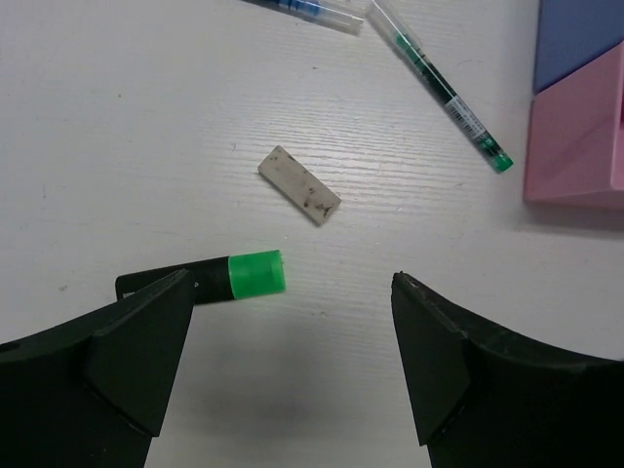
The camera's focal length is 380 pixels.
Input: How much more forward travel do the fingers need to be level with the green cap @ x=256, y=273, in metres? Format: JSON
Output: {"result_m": 0.051}
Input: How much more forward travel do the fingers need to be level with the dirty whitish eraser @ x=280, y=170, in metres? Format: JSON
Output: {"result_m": 0.103}
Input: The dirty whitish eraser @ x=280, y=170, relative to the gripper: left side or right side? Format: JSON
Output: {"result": "left"}
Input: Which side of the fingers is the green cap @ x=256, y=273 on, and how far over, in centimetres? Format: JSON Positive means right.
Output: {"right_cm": -2.4}
